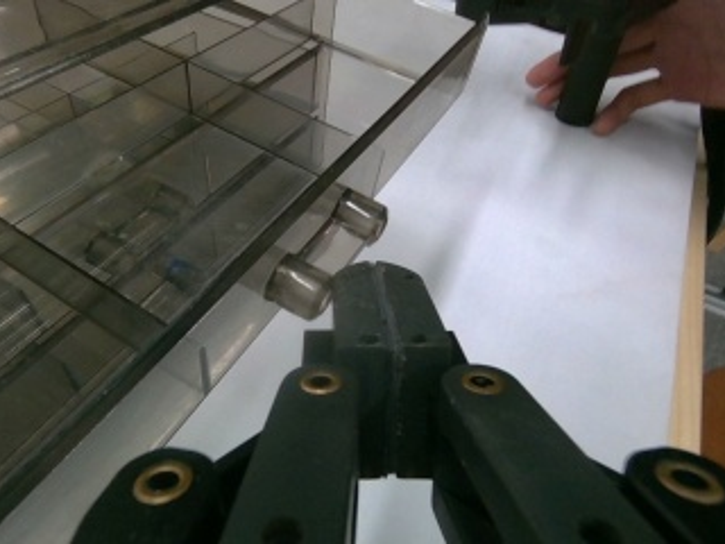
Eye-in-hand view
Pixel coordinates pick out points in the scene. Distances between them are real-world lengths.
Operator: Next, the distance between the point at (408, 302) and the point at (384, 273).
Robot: 16 millimetres
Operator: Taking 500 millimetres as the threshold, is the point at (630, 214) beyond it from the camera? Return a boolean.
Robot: false
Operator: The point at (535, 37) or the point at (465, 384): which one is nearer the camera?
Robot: the point at (465, 384)
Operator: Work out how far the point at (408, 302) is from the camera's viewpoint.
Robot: 92 millimetres
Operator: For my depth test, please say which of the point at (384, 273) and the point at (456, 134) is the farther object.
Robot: the point at (456, 134)
